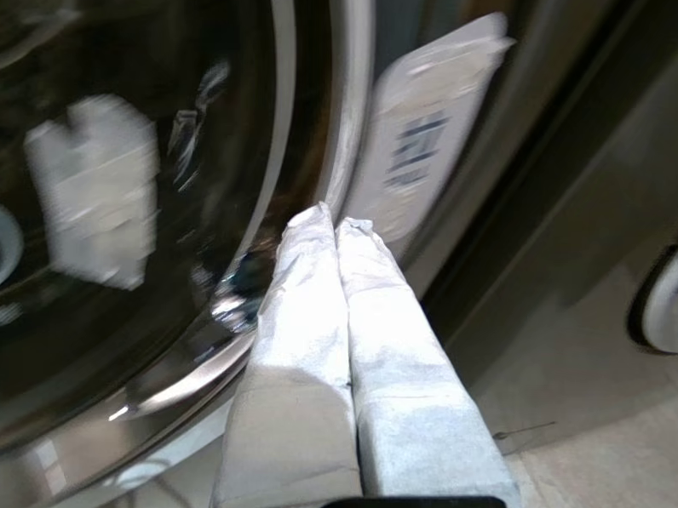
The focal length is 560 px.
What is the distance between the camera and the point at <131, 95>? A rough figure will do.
The point at <131, 95> sits about 16 cm away.
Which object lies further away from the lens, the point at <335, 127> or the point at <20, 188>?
The point at <335, 127> is the farther one.
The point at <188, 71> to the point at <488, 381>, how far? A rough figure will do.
I get 40 cm.
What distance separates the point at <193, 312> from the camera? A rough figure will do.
25 cm or so.
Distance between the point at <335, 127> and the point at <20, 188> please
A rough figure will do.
Around 10 cm, point to point.
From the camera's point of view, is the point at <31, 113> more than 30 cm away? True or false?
False
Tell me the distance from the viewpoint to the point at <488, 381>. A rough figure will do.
Estimated at 49 cm.
